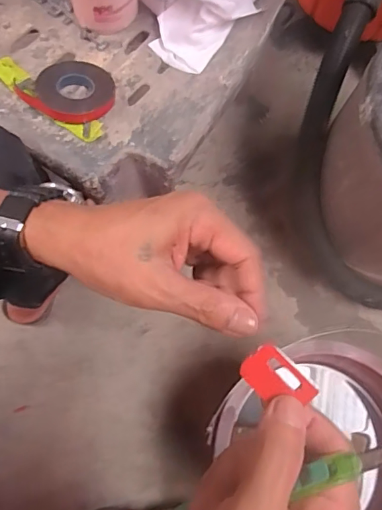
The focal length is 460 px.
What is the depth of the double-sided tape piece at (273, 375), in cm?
24.4
